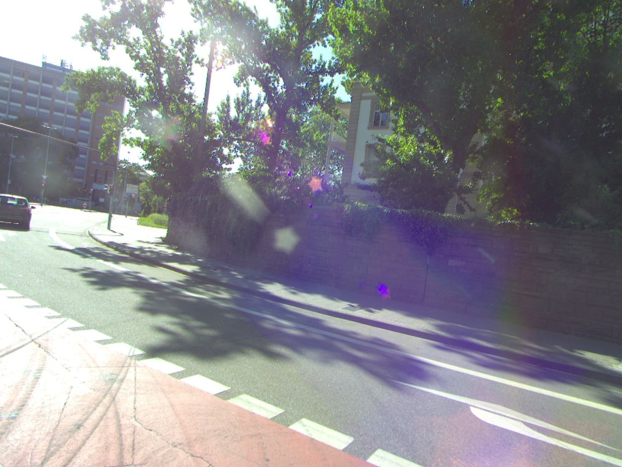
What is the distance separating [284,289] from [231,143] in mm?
17007

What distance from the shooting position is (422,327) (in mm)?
8083

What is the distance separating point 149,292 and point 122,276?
2199 mm

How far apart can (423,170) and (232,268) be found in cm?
734

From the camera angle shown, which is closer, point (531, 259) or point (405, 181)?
point (531, 259)

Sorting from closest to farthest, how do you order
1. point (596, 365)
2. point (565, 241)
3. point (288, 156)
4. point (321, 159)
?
point (596, 365) < point (565, 241) < point (288, 156) < point (321, 159)

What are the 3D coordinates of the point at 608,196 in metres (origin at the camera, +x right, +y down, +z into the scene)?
(6.85, -0.81, 8.80)

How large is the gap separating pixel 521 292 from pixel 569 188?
295 centimetres

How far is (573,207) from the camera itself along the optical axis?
981cm

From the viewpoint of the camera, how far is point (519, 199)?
12.7 m

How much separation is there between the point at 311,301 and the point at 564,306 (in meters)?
5.98

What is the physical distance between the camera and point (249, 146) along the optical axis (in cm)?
2951

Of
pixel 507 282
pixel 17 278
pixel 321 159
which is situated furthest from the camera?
pixel 321 159

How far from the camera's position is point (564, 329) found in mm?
8941

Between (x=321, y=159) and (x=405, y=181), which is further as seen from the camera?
(x=321, y=159)

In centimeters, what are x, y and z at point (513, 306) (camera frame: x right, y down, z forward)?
(501, 173, 953)

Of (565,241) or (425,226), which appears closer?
(565,241)

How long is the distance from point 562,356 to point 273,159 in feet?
73.3

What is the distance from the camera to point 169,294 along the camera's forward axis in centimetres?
881

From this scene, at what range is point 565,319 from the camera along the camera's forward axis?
29.3ft

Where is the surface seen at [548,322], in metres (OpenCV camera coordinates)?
(5.66, 2.05, 9.12)

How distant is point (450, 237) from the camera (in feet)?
34.1

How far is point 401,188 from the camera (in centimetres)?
1352
